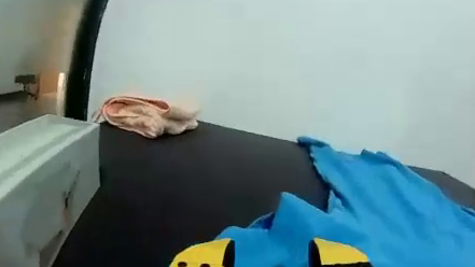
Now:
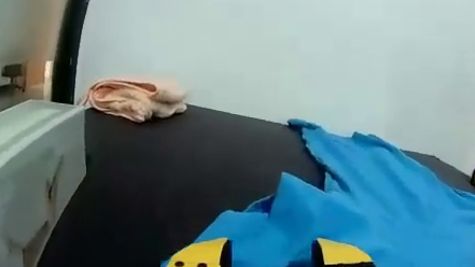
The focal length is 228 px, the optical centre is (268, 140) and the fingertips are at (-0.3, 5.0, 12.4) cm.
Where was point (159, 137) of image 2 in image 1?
[171, 153]
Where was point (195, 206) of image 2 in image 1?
[201, 221]
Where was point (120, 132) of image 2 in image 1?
[132, 148]
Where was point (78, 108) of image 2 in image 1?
[93, 124]
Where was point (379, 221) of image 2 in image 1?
[381, 239]
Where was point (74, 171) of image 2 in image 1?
[89, 183]
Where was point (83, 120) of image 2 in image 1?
[98, 136]
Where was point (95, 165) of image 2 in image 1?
[108, 179]
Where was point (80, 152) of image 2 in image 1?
[94, 165]
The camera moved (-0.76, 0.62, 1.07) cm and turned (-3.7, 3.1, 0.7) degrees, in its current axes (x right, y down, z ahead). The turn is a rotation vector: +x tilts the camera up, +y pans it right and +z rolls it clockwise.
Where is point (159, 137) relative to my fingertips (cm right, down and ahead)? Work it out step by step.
Same point in image 1: (171, 153)
Lens distortion: small
With the camera's turn undone = (171, 153) rotated by (3.7, -3.1, -0.7) degrees = (156, 140)
Disparity in x = 156 - 159 = -3 px, too small to triangulate
Depth ≈ 30.3 cm
Right of the camera ≈ -15.7 cm
Down from the camera ≈ -0.5 cm
Offset = (right, down, depth) - fingertips = (-15.7, -0.5, 30.3) - (-0.3, 5.0, 12.4) = (-15.4, -5.5, 17.9) cm
Is that point where the fingertips would close? no
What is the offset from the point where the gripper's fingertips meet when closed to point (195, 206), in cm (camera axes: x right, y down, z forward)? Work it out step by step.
Same point in image 1: (201, 221)
Lens distortion: small
With the camera's turn undone = (201, 221) rotated by (3.7, -3.1, -0.7) degrees = (190, 207)
Disparity in x = 190 - 195 = -5 px, too small to triangulate
Depth ≈ 17.9 cm
Right of the camera ≈ -6.2 cm
Down from the camera ≈ 5.5 cm
Offset = (right, down, depth) - fingertips = (-6.2, 5.5, 17.9) - (-0.3, 5.0, 12.4) = (-5.9, 0.5, 5.5) cm
Is that point where the fingertips would close? no
